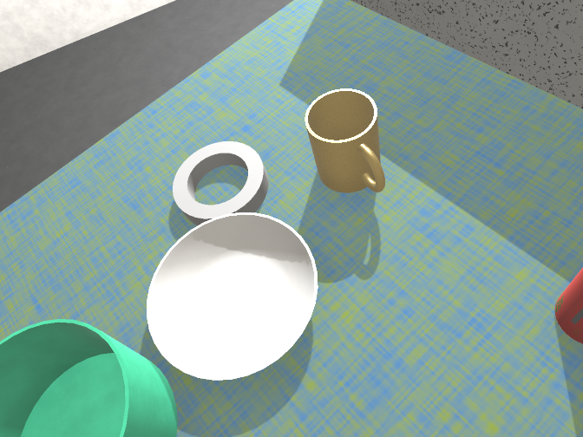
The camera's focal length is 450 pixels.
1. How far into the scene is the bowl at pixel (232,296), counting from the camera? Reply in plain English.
Maybe 18.7 inches.
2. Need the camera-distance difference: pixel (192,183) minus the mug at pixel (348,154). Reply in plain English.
Just about 3.8 inches.
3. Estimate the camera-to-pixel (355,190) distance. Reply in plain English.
20.2 inches.
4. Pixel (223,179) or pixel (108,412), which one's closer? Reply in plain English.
Going with pixel (108,412).
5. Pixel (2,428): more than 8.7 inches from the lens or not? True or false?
true
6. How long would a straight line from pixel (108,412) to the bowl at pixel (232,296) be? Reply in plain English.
Looks like 6.3 inches.
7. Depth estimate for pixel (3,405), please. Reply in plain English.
Roughly 16.7 inches.
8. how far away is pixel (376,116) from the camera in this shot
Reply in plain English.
That's 17.8 inches.
